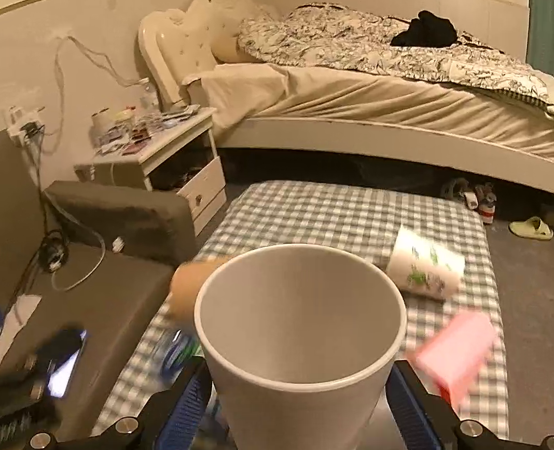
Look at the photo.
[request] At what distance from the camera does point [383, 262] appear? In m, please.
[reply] 0.38
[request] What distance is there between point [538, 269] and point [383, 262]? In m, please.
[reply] 1.07
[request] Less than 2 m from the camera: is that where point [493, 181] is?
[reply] yes
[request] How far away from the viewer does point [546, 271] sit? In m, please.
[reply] 0.93
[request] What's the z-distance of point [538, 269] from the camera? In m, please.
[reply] 0.95
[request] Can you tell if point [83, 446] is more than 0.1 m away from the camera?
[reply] no
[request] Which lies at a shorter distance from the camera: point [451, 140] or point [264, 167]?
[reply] point [451, 140]
